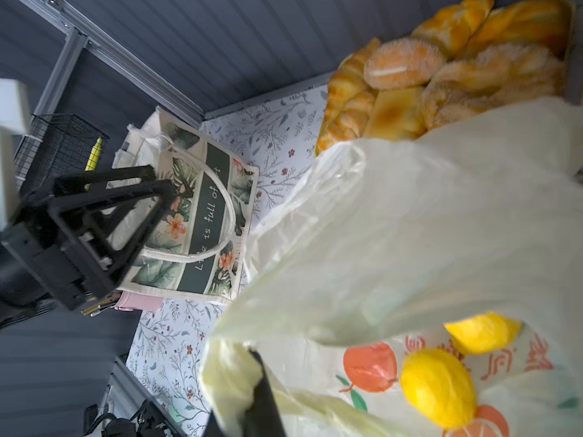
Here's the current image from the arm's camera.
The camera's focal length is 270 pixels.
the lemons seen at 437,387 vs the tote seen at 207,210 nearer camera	lemons
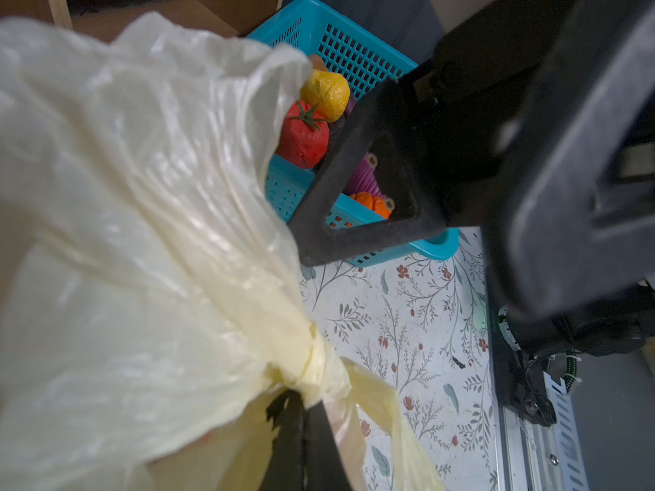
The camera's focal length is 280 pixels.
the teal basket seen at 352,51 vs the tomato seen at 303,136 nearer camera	tomato
